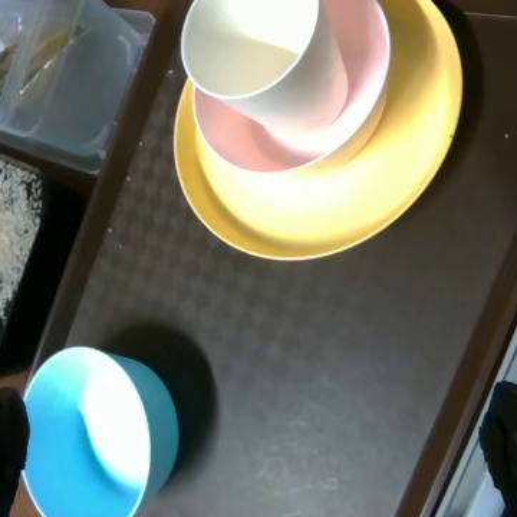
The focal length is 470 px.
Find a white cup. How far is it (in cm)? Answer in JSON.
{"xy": [259, 43], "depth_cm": 25.4}
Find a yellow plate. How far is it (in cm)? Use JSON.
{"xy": [290, 216], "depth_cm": 29.7}
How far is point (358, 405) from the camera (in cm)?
26.4
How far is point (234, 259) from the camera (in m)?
0.316
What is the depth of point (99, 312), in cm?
36.8
